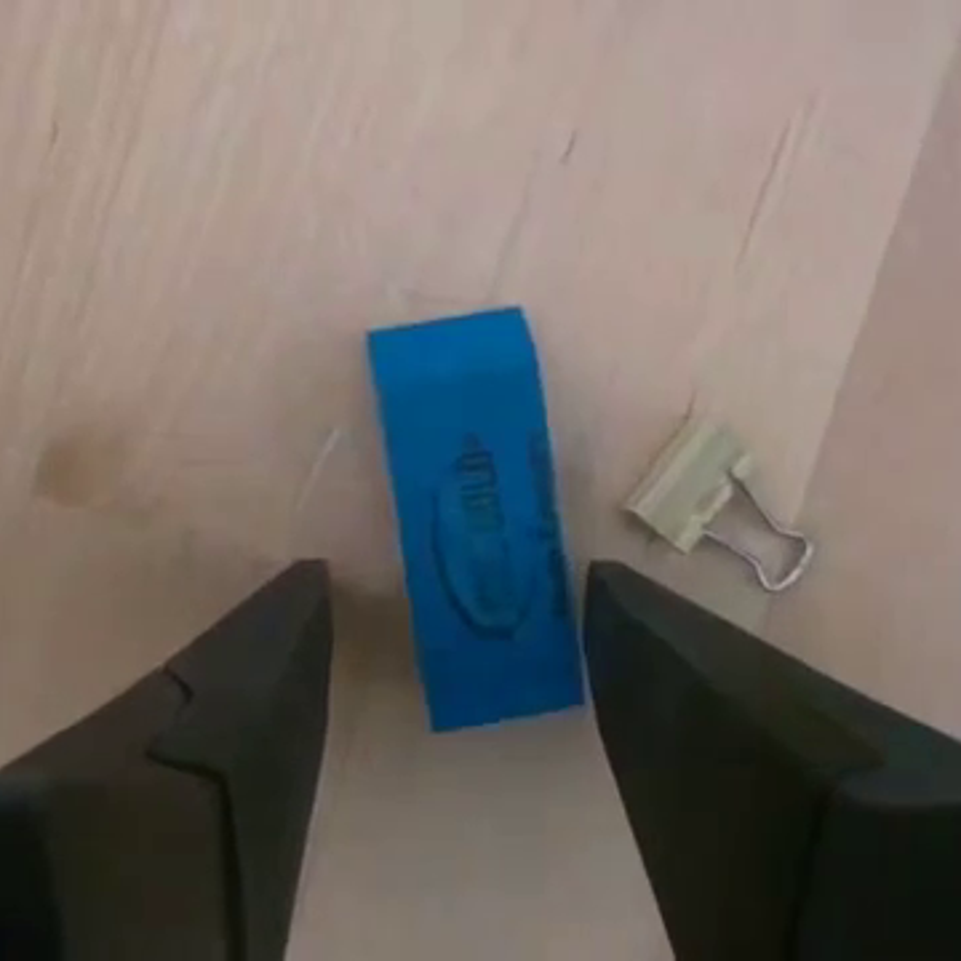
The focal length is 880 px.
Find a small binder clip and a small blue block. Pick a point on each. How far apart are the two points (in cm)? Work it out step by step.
Small binder clip: pixel (706, 465), depth ≈ 10.9 cm
Small blue block: pixel (457, 375), depth ≈ 10.0 cm
Gap across the image ≈ 3.4 cm
Depth gap = 10.9 - 10.0 = 0.9 cm
Straight-line distance = √(gap across the image² + depth gap²) = √(3.4² + 0.9²) = 3.5 cm
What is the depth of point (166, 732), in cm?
6.6
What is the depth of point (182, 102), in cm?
10.1
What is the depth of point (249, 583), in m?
0.107
